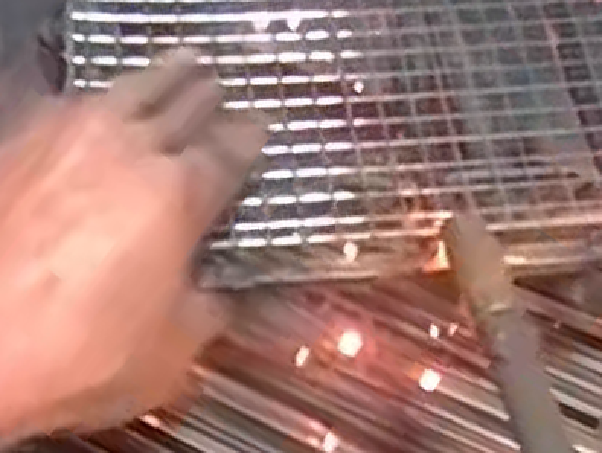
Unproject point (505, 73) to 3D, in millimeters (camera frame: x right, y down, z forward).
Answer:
(86, -64, 519)

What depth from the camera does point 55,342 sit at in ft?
1.128

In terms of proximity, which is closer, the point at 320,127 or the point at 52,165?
the point at 52,165

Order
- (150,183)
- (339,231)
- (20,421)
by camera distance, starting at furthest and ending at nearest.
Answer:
(339,231), (150,183), (20,421)

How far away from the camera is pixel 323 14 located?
54.5 centimetres

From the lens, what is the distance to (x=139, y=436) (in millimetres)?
515

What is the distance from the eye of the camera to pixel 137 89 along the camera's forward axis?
1.413 ft

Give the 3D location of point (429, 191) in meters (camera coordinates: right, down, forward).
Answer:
(0.050, -0.014, 0.480)

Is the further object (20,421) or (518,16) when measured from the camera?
(518,16)

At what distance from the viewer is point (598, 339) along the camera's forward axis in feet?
1.932

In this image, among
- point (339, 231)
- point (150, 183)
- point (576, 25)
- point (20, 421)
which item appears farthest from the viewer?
point (576, 25)

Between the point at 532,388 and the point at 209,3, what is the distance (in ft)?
0.847

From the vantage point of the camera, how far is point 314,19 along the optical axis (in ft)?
1.778

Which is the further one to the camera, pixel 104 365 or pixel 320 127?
pixel 320 127

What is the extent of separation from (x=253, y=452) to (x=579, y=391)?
0.163 m

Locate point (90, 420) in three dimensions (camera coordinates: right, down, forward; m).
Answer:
(-0.062, 0.057, 0.363)

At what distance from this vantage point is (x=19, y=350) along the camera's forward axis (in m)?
0.337

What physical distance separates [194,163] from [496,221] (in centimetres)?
13.4

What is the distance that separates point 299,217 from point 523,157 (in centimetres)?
9.6

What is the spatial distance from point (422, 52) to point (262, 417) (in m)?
0.171

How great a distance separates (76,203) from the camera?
359 mm

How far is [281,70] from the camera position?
1.699 ft
